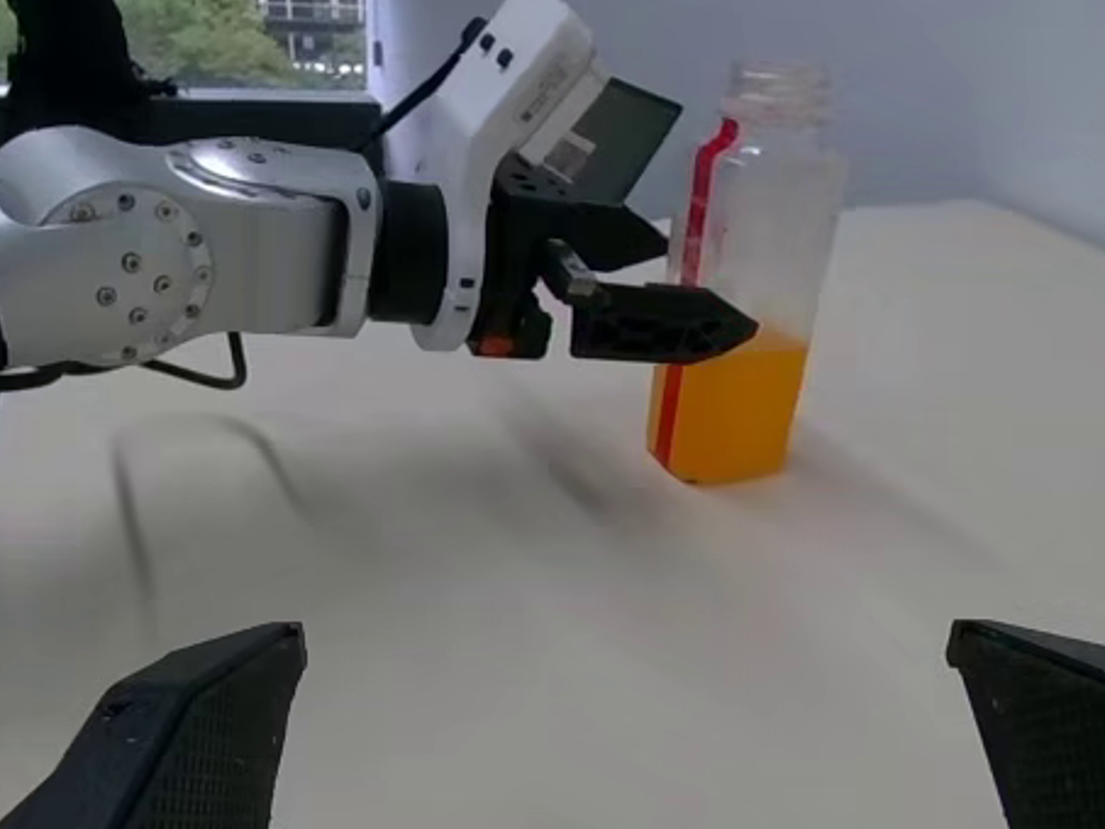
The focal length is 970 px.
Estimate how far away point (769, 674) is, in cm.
31.6
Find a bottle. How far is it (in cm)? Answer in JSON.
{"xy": [757, 225], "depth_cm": 36.8}
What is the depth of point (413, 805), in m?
0.261
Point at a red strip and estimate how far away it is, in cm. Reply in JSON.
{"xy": [725, 135], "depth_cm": 35.9}
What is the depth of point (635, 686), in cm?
30.8
